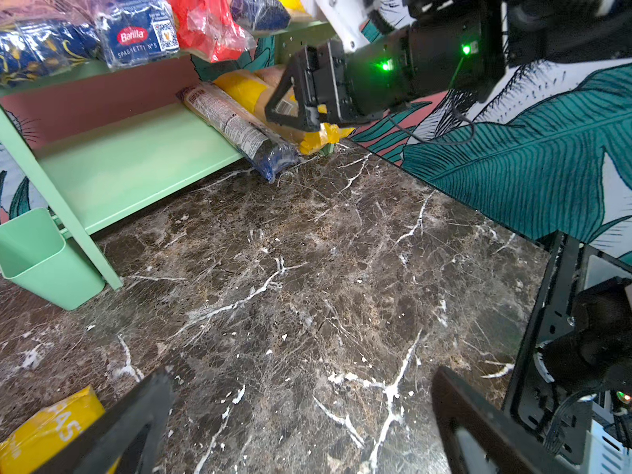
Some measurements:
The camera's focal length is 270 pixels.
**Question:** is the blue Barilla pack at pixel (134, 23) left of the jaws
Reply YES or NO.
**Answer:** YES

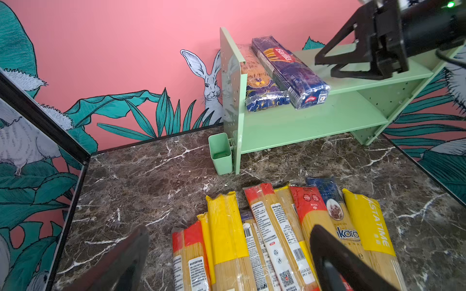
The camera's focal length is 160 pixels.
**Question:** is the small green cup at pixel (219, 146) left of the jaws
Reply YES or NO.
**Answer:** YES

